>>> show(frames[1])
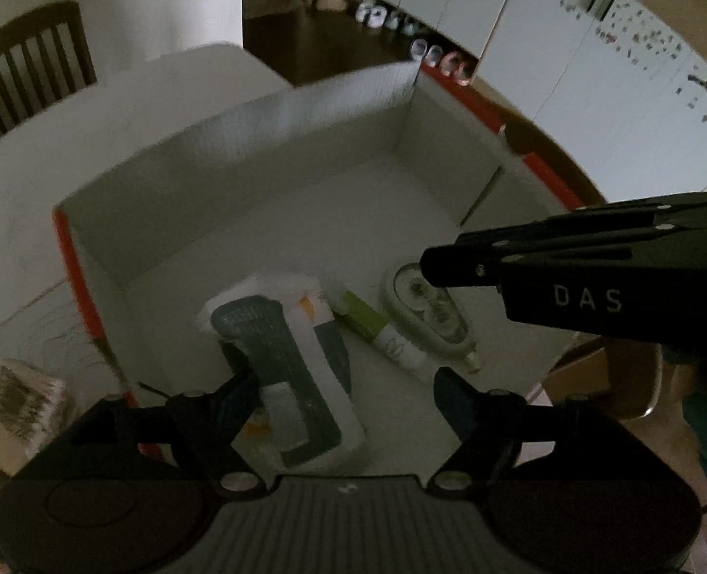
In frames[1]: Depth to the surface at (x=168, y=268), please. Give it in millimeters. Looks like 249mm.
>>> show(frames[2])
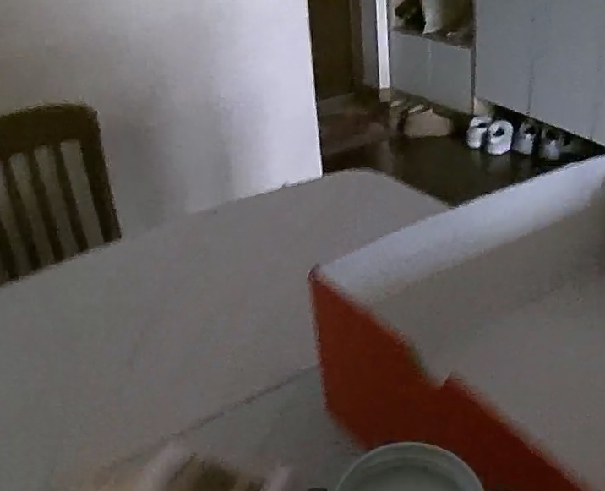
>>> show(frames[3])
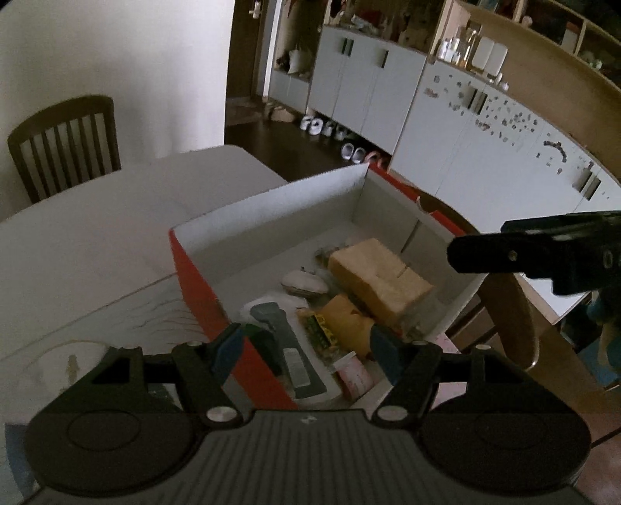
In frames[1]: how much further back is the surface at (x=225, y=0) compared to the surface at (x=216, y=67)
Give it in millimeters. That's about 469mm.
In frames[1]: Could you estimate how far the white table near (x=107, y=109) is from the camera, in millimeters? The depth is 320mm.
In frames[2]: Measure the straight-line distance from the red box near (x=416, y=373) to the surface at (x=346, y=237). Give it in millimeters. Roughly 322mm in a straight line.
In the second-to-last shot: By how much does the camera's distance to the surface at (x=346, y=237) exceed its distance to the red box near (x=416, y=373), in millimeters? By about 315mm.
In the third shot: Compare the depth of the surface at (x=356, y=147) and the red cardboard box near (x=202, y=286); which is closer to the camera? Looks like the red cardboard box near (x=202, y=286).
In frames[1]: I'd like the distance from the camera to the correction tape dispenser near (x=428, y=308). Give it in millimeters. The correction tape dispenser near (x=428, y=308) sits about 257mm away.
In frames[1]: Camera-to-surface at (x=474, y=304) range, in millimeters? Roughly 276mm from the viewpoint.
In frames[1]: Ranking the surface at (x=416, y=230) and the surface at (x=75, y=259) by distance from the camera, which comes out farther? That's the surface at (x=416, y=230).
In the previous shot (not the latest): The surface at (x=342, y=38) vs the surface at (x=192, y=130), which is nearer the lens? The surface at (x=192, y=130), by the look of it.
